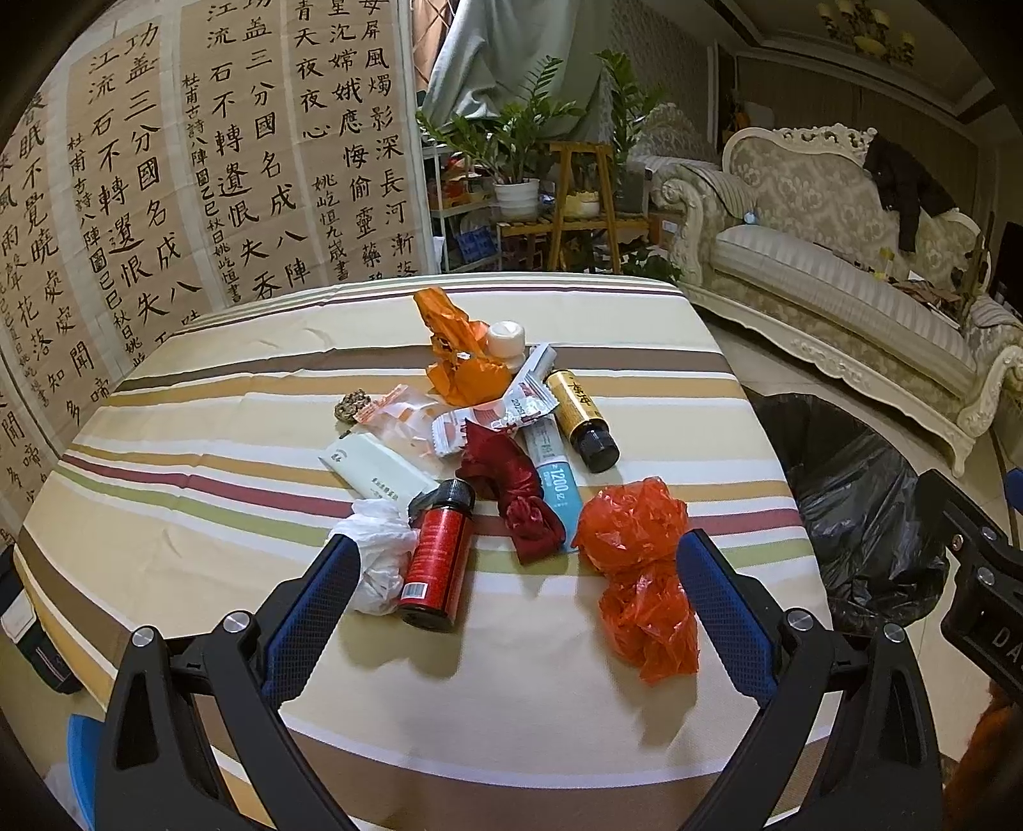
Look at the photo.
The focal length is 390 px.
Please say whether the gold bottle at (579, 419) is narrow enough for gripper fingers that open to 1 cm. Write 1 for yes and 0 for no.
0
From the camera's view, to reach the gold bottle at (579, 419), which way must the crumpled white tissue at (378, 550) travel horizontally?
right
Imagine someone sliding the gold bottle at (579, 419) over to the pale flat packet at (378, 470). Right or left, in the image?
left
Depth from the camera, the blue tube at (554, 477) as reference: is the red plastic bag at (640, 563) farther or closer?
closer
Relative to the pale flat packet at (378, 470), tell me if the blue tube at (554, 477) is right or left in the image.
right
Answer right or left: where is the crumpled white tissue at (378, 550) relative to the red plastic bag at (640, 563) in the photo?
left
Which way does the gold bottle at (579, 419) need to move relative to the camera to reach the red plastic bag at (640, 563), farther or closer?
closer
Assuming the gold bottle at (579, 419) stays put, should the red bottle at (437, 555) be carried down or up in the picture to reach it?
up
